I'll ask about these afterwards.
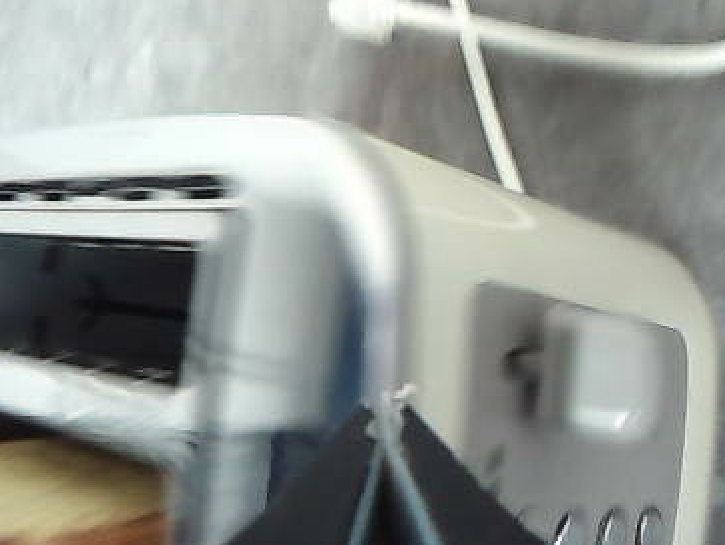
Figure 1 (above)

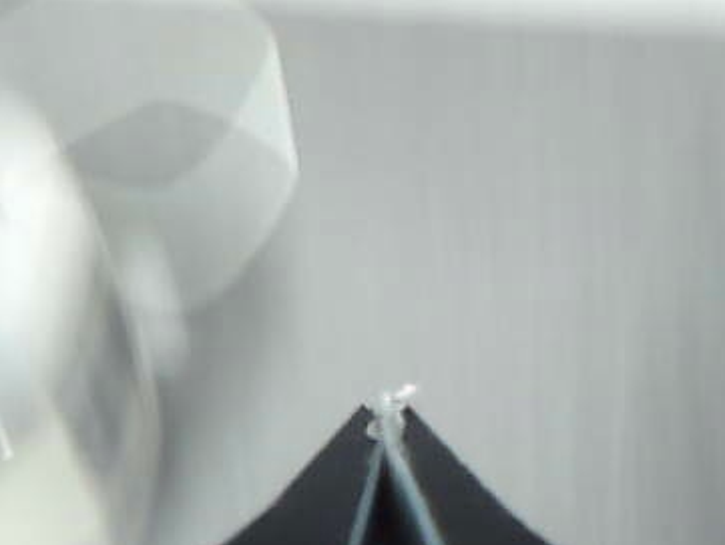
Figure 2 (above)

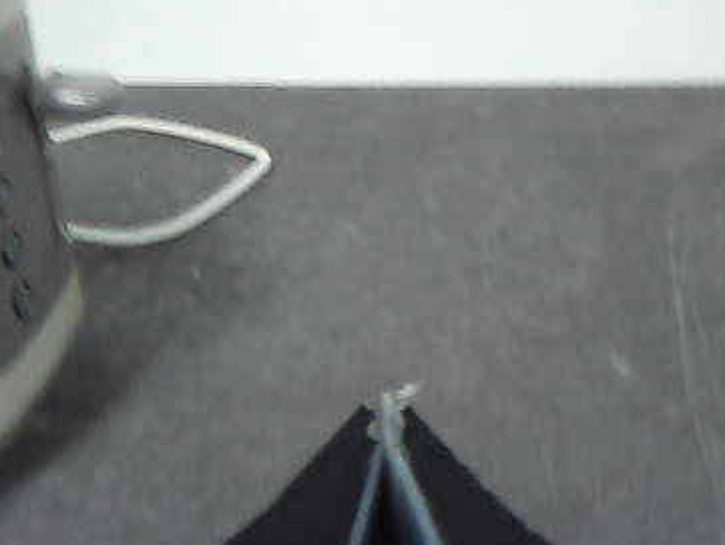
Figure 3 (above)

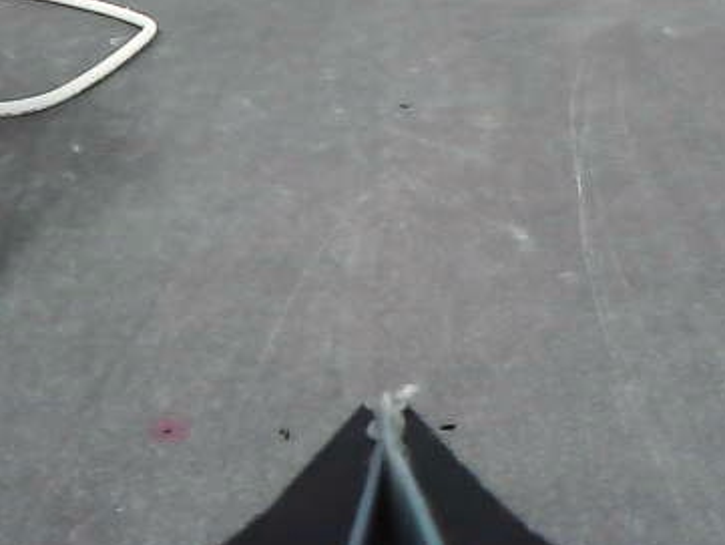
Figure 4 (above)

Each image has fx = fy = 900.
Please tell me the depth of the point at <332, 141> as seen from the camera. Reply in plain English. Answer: The point at <332, 141> sits 45.7 centimeters from the camera.
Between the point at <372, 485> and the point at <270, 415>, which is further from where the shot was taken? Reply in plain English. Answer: In this photo, of the point at <270, 415> and the point at <372, 485>, the more distant one is the point at <270, 415>.
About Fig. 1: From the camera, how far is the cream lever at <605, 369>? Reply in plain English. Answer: The estimated depth of the cream lever at <605, 369> from the camera is 19.6 centimeters.
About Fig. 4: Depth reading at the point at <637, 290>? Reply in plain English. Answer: The z-distance from the camera to the point at <637, 290> is 35.8 centimeters.
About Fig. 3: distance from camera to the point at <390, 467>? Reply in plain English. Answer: The z-distance from the camera to the point at <390, 467> is 11.1 centimeters.
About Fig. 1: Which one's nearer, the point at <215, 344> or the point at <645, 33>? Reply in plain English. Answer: Depth-wise, of the point at <215, 344> and the point at <645, 33>, the nearer is the point at <215, 344>.
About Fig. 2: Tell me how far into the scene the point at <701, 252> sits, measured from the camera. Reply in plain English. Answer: The point at <701, 252> appears at a camera distance of 58.8 centimeters.
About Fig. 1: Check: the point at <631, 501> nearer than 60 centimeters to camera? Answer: Yes.
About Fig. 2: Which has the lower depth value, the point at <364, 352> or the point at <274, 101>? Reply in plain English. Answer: Of the point at <364, 352> and the point at <274, 101>, the lower depth value goes to the point at <364, 352>.
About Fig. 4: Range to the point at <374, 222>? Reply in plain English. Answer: From where the picture was taken, the point at <374, 222> is about 39.7 centimeters away.
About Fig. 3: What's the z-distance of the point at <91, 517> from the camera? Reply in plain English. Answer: The z-distance from the camera to the point at <91, 517> is 32.3 centimeters.
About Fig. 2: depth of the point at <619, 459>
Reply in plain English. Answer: From where the picture was taken, the point at <619, 459> is about 50.7 centimeters away.
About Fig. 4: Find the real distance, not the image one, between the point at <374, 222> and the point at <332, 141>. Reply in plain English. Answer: The 3D distance between the point at <374, 222> and the point at <332, 141> comes to 7.7 centimeters.
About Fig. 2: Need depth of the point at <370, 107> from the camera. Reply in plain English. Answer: The depth at the point at <370, 107> is 66.3 centimeters.
